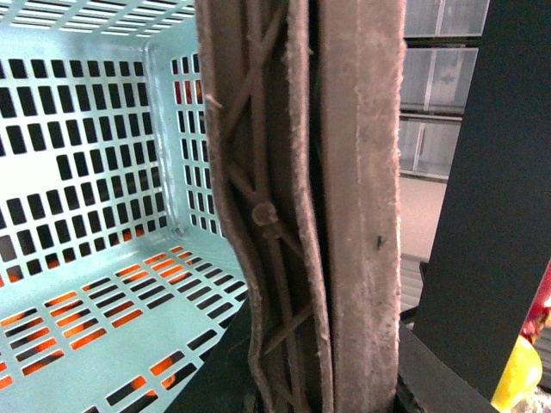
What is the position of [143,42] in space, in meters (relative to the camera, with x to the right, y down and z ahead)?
(-0.120, -0.154, 0.310)

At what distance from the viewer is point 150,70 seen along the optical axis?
1.060ft

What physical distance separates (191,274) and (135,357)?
9.8 centimetres

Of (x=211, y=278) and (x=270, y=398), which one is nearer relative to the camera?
(x=270, y=398)

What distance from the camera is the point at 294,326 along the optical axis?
0.074 m

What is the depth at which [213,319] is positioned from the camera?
0.925ft

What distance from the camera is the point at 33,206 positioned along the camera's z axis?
0.284m

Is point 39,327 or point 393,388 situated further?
point 39,327

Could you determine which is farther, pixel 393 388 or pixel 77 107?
pixel 77 107

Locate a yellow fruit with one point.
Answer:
(521,374)

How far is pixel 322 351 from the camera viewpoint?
0.227ft

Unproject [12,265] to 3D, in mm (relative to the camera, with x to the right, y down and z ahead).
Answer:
(-218, 45, 283)

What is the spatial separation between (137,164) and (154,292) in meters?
0.127

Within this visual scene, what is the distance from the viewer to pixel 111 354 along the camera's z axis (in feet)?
0.828

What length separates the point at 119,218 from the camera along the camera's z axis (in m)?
0.342

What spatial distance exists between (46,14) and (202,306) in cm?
24.1

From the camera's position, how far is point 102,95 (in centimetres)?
30.1

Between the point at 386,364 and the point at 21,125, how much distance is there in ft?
1.013
